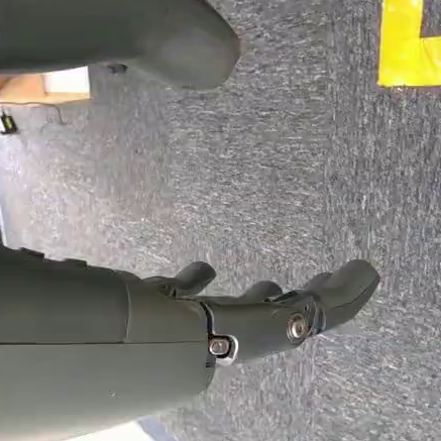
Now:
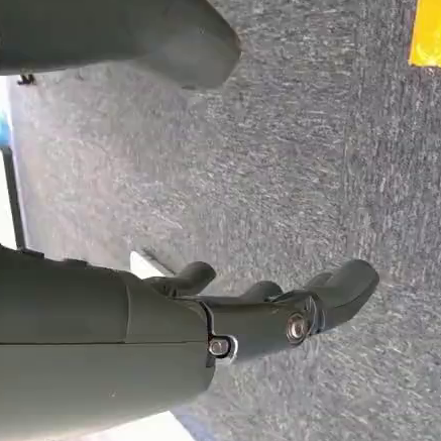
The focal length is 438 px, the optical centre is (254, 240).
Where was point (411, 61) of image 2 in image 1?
[380, 82]
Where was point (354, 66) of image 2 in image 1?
[327, 91]
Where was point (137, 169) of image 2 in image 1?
[122, 207]
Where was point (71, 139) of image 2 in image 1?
[55, 184]
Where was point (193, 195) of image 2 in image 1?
[179, 229]
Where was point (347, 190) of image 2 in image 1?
[330, 210]
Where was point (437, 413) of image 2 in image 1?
[438, 428]
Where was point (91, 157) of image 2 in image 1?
[76, 200]
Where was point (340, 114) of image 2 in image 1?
[317, 138]
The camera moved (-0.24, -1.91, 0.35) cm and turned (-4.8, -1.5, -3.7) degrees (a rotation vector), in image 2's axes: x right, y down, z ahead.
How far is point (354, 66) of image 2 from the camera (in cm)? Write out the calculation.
In image 1: (327, 91)
Lens distortion: small
Corrected for the turn = (327, 91) rotated by (4.8, 1.5, 3.7) degrees = (352, 54)
Parallax in y = 54 - 66 = -12 px
Pixels from centre = 54 - 240 = -186 px
Depth = (focal length · move down - pixels from centre · move ahead) / parallax = (438 · (-1.91) - (-186) · 0.35) / (-12) = (-836.58 - (-65.1)) / (-12) = -771.48 / (-12) = 64.3 cm
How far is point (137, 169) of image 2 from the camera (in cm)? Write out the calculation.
In image 1: (122, 207)
Lens distortion: small
Corrected for the turn = (122, 207) rotated by (4.8, 1.5, 3.7) degrees = (137, 162)
Parallax in y = 162 - 169 = -7 px, too small to triangulate
Estimated depth ≈ 128.5 cm
